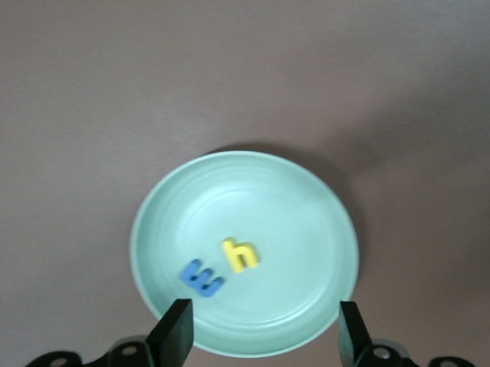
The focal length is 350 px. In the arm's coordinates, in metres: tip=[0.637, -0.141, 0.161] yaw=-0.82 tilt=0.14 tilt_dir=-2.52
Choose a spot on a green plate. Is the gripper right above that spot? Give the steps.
Green plate: at (294, 199)
Spot straight below the gripper: (279, 221)
Error right in the picture ≈ 0.014 m
Error up in the picture ≈ 0.021 m
Picture right, in the arm's axes = (cos(yaw), sin(yaw)) = (cos(-0.82), sin(-0.82)) = (0.682, -0.731)
Picture up, in the arm's axes = (-sin(yaw), cos(yaw)) = (0.731, 0.682)
Move = error right × picture right + error up × picture up = 0.014 × (0.682, -0.731) + 0.021 × (0.731, 0.682) = (0.025, 0.004) m
New position = tip + move = (0.637, -0.141) + (0.025, 0.004) = (0.662, -0.137) m
Distance to move = √(0.025² + 0.004²) = 0.025 m
Lined up (within 0.02 m)? 0.025 ≥ 0.02, so no
